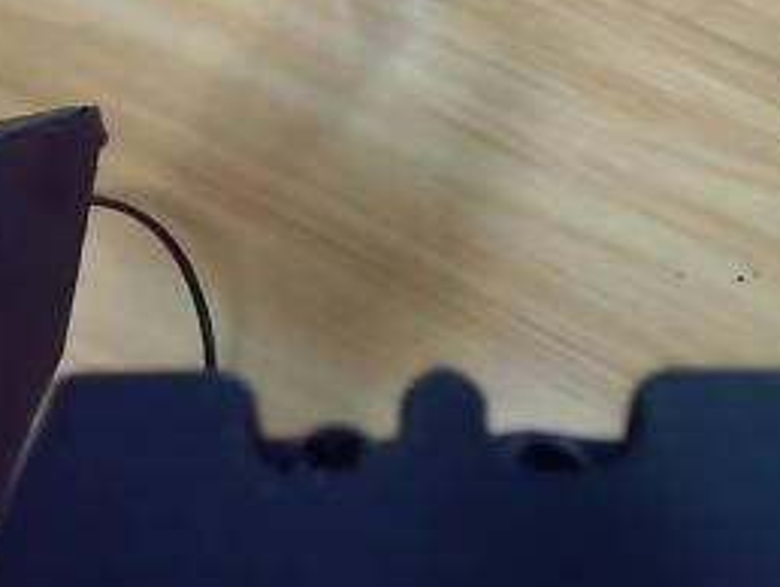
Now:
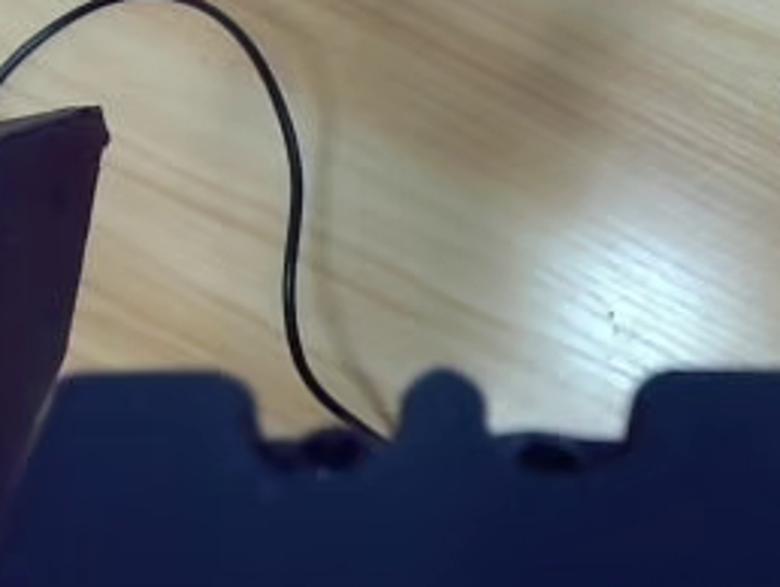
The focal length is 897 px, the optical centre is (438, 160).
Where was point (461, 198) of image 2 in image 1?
[357, 388]
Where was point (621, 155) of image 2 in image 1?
[499, 349]
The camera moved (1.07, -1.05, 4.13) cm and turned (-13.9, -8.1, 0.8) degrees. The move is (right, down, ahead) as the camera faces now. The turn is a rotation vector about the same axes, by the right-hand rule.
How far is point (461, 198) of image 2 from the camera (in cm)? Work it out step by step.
Same point in image 1: (357, 388)
Lens distortion: small
Without the rotation = (357, 388) rotated by (13.9, 8.1, -0.8) degrees = (487, 165)
Shift in y = 165 - 198 = -33 px
Pixels from centre = 165 - 160 = 5 px
Depth = (focal length * move down - pixels from centre * move ahead) / shift = (897 * (-1.05) - 5 * 4.13) / (-33) = (-941.85 - 20.65) / (-33) = -962.5 / (-33) = 29.2 cm
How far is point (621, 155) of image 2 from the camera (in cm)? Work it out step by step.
Same point in image 1: (499, 349)
Lens distortion: small
Without the rotation = (499, 349) rotated by (13.9, 8.1, -0.8) degrees = (628, 128)
Shift in y = 128 - 155 = -27 px
Pixels from centre = 128 - 160 = -32 px
Depth = (focal length * move down - pixels from centre * move ahead) / shift = (897 * (-1.05) - (-32) * 4.13) / (-27) = (-941.85 - (-132.16)) / (-27) = -809.69 / (-27) = 30.0 cm
